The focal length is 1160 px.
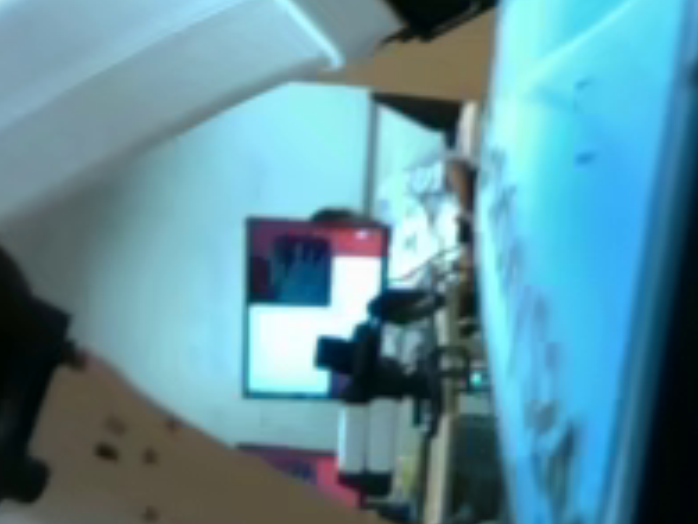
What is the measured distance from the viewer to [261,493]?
411 mm

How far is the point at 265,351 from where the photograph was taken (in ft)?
11.29

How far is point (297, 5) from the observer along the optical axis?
0.24 metres

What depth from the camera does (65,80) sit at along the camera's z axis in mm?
267

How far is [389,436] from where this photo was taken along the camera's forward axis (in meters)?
2.85

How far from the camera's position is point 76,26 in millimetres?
257

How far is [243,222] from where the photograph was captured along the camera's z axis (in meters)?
3.72

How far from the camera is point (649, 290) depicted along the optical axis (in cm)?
5.2
